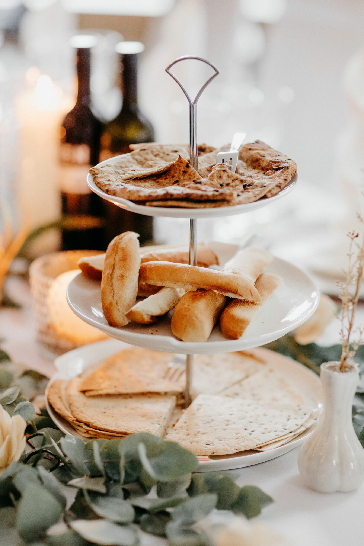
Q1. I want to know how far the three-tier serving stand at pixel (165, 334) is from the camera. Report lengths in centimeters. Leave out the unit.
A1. 71.8

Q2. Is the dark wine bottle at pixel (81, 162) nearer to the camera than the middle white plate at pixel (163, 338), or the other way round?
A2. middle white plate

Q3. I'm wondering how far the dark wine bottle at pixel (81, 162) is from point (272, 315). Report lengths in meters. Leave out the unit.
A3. 0.479

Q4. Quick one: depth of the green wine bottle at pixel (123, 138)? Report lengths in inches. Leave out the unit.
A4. 44.9

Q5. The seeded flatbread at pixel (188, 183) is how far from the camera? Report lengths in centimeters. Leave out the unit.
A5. 69.0

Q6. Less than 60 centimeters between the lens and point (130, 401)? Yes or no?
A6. No

